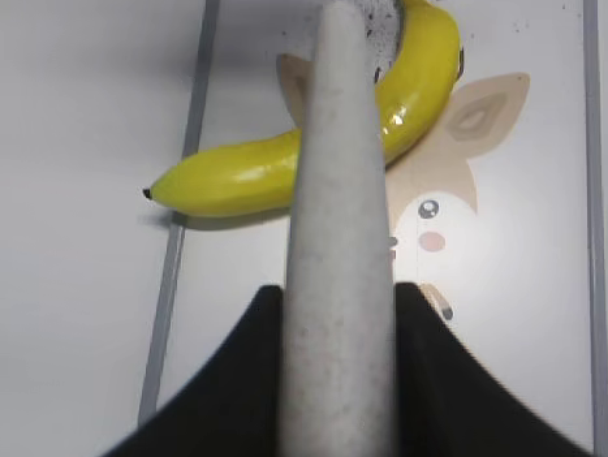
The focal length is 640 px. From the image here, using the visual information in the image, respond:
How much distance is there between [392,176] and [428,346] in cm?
24.7

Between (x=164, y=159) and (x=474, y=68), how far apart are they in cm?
17.7

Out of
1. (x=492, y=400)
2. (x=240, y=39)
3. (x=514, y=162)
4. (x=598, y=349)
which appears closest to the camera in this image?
(x=492, y=400)

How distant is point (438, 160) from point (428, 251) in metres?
0.05

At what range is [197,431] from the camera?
0.08m

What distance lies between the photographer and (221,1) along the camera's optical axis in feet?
1.21

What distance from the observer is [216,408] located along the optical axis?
3.17 inches

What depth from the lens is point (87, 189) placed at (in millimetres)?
353

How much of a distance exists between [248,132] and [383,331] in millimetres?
264

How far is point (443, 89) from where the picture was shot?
318mm

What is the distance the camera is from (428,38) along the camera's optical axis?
0.32 meters

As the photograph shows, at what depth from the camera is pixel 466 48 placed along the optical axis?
34.7cm

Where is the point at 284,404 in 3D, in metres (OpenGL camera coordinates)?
(-0.003, -0.025, -0.093)

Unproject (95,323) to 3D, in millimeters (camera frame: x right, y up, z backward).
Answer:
(-105, -48, -336)

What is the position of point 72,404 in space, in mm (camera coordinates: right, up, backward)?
(-113, -86, -328)

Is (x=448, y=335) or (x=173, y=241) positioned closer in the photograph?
(x=448, y=335)

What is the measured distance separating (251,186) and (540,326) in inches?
6.16

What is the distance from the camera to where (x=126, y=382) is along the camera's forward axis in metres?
0.33

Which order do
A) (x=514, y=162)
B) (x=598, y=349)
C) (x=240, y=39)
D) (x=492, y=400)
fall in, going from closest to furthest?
(x=492, y=400), (x=598, y=349), (x=514, y=162), (x=240, y=39)

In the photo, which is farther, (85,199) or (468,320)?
(85,199)

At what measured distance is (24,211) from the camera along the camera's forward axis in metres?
0.35

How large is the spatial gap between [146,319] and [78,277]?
4.3 centimetres

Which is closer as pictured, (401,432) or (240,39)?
(401,432)
